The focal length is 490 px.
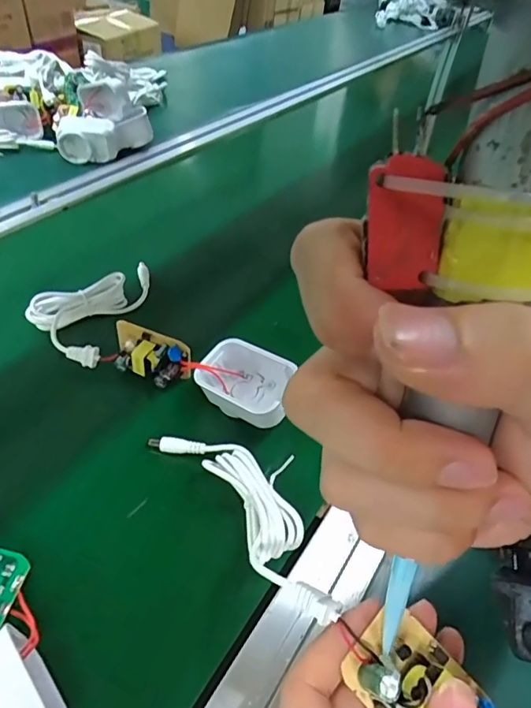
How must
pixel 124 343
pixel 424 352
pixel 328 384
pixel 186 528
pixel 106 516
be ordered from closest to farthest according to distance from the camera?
pixel 424 352, pixel 328 384, pixel 186 528, pixel 106 516, pixel 124 343

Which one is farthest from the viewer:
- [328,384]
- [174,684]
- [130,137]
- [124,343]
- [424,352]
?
[130,137]

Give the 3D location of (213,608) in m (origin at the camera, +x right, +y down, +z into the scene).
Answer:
(-0.026, 0.127, 0.245)

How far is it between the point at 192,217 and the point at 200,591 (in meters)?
1.068

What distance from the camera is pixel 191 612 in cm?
24.3

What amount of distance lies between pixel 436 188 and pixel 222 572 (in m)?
0.219

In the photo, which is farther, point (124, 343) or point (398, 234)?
point (124, 343)

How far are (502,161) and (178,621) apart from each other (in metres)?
0.239

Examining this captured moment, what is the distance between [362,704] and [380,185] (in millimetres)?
191

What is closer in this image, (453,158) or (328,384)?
(453,158)

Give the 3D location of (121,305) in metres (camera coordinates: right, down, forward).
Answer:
(-0.126, -0.043, 0.431)

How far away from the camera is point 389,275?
0.117m

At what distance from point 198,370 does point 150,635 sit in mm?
166

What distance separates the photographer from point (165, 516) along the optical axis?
0.962 ft

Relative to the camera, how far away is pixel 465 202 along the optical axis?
10.1 centimetres

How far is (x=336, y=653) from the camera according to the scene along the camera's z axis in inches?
7.63

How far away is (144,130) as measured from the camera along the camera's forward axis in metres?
0.637

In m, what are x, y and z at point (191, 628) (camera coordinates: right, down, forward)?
(-0.036, 0.134, 0.240)

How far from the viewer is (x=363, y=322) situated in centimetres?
11.3

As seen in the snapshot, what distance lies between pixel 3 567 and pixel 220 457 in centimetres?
12.7

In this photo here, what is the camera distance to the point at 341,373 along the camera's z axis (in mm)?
128

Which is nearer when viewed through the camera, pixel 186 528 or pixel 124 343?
pixel 186 528

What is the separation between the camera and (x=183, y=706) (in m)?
0.224
